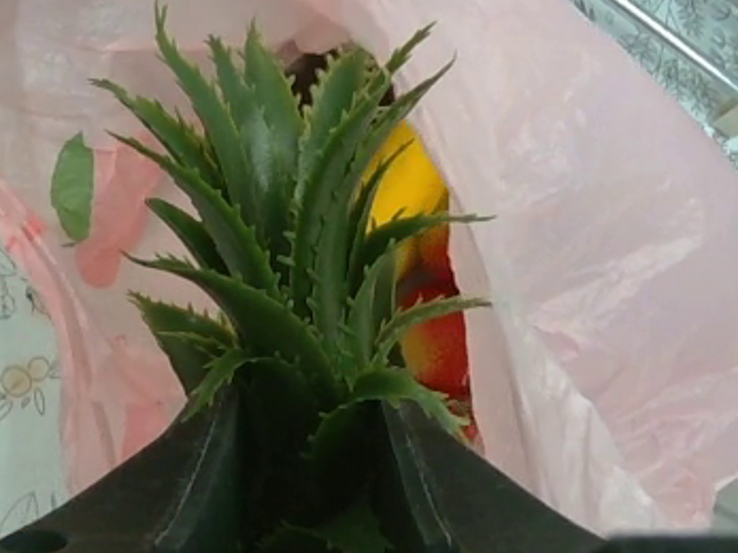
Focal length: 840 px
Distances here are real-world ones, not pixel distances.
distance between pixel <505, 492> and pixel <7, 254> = 12 inches
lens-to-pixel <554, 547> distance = 3 inches
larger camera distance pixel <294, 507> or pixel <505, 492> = Pixel <294, 507>
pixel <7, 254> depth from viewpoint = 14 inches
